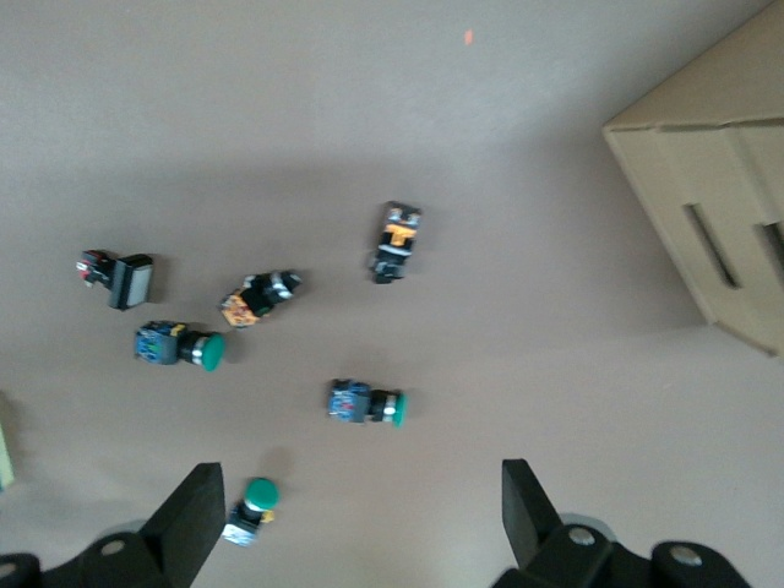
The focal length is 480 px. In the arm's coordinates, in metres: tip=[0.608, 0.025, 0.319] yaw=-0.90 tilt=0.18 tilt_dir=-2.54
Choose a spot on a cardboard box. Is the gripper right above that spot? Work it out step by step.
Cardboard box: pixel (698, 147)
Going straight down, the gripper lands at: (383, 267)
Gap right in the image ≈ 0.214 m
Gap up in the image ≈ 0.105 m
Image right, in the arm's axes = (cos(yaw), sin(yaw)) = (cos(-0.90), sin(-0.90)) = (0.622, -0.783)
Image up, in the arm's axes = (-sin(yaw), cos(yaw)) = (0.783, 0.622)
Move = gap right * image right + gap up * image up = 0.214 * (0.622, -0.783) + 0.105 * (0.783, 0.622) = (0.215, -0.102) m
Target = tip + move = (0.608, 0.025) + (0.215, -0.102) = (0.823, -0.077) m
Length of the move = sqrt(0.215^2 + (-0.102)^2) = 0.238 m
Lined up (within 0.02 m)? 0.238 >= 0.02, so no
